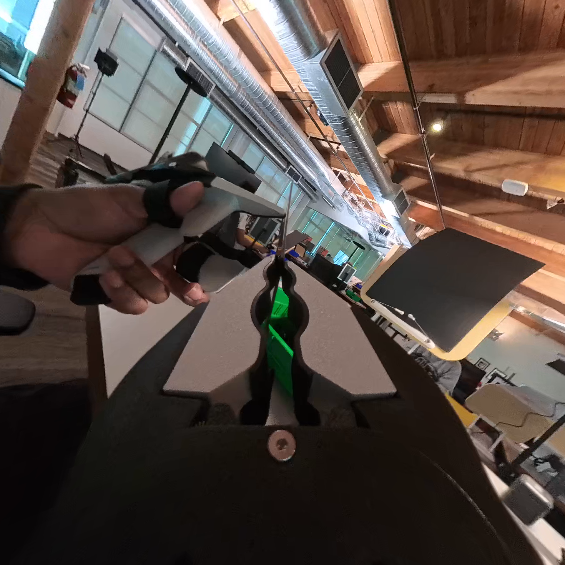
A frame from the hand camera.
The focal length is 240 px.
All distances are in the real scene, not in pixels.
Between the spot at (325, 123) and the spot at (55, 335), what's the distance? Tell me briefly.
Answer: That's roughly 4.008 meters.
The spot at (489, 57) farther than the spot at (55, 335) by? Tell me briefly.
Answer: 1.070 meters farther.
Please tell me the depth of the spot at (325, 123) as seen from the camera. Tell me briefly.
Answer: Roughly 3.576 meters.
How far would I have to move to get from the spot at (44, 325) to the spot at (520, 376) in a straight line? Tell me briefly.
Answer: That's roughly 7.423 meters.
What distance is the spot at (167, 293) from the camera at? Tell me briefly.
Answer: Its depth is about 0.196 meters.
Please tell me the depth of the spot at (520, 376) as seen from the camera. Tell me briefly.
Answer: That's 4.963 meters.
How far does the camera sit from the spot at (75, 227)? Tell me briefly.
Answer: 0.168 meters.
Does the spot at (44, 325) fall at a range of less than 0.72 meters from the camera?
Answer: no
